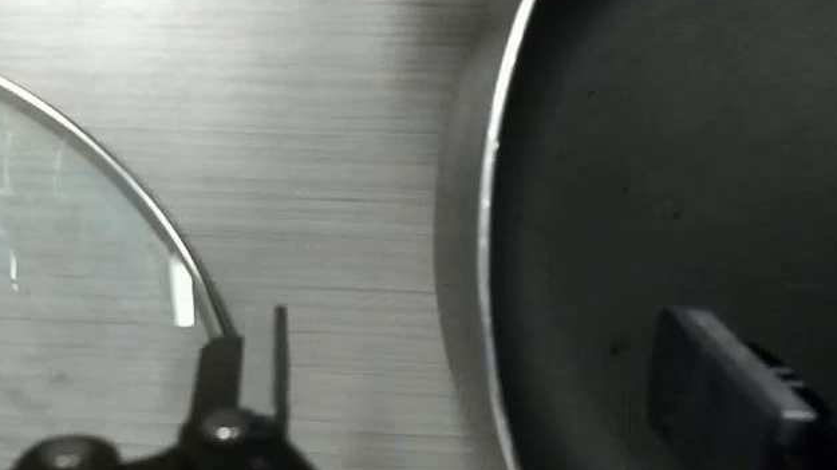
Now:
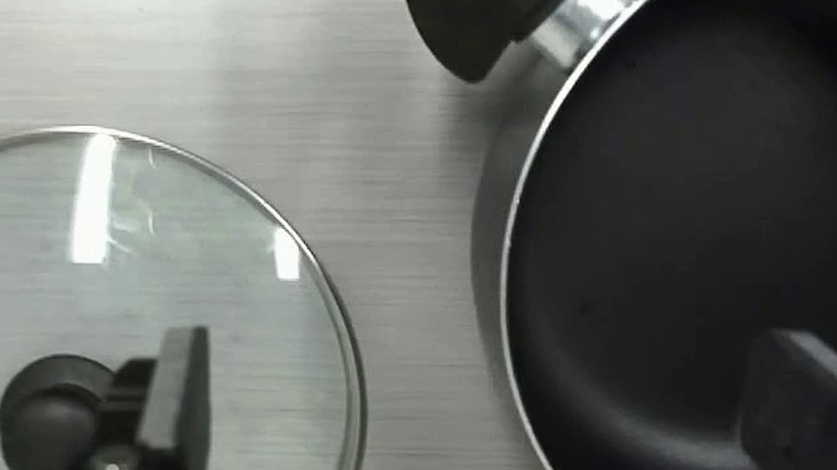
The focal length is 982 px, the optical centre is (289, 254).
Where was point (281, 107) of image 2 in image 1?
[148, 16]
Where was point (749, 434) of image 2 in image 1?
on the gripper
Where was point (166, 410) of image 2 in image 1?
on the gripper
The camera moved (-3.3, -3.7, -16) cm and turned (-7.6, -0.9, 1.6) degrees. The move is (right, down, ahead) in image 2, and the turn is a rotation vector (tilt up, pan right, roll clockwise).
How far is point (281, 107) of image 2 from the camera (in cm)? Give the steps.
Same point in image 1: (148, 16)
Lens distortion: small
Without the rotation = (148, 16) rotated by (7.6, 0.9, -1.6) degrees = (149, -123)
Shift in y = -123 - 107 = -230 px
Pixels from centre = -123 - 254 = -377 px
Depth = (focal length * move down - pixels from centre * move ahead) / shift = (982 * (-3.7) - (-377) * (-16)) / (-230) = (-3633.4 - 6032) / (-230) = -9665.4 / (-230) = 42.0 cm
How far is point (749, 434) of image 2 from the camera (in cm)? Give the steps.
Same point in image 1: it moves with the camera, so can't triangulate
Depth by eye: about 16.1 cm
